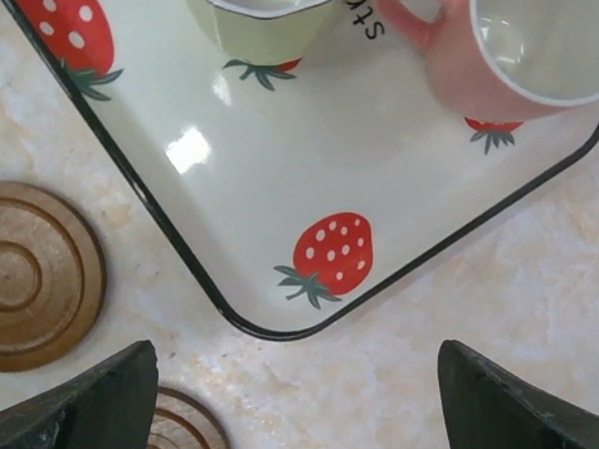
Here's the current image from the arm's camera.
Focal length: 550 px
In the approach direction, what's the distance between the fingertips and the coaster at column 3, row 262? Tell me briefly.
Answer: 12.6 cm from the fingertips.
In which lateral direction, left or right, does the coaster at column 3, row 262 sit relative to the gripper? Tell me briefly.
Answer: Looks like left.
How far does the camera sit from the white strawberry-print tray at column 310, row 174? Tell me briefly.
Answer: I'd say 32.0 cm.
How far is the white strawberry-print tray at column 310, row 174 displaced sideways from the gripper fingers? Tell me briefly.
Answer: Probably 0.3 cm to the right.
